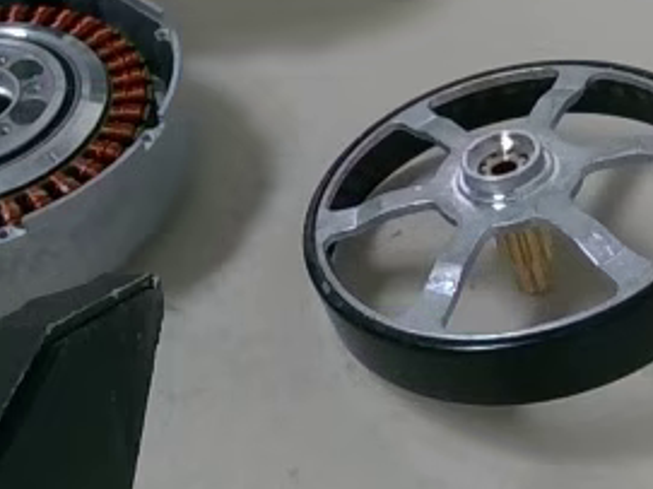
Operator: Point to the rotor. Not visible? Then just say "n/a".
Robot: (526, 227)
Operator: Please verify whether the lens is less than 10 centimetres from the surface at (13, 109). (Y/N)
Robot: N.
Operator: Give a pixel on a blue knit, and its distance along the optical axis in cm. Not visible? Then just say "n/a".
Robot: n/a
